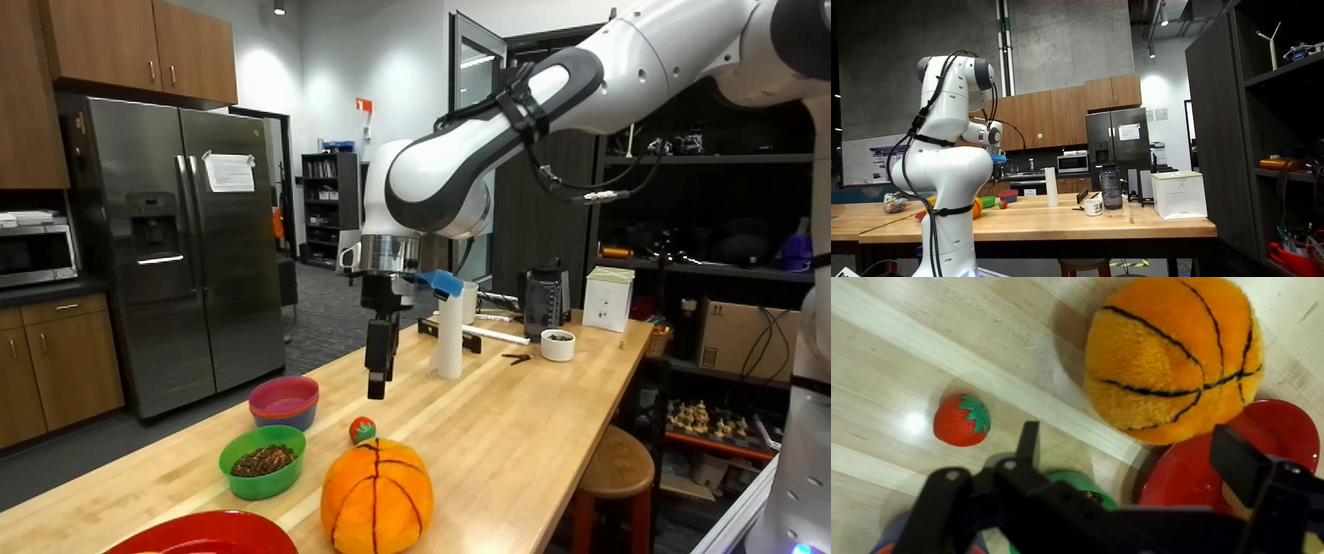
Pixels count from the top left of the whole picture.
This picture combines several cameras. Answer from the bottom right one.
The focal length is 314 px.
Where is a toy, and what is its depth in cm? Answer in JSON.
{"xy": [1175, 357], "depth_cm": 20.0}
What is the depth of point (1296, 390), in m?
0.381
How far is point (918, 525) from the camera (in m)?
0.084
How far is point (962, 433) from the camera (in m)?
0.251
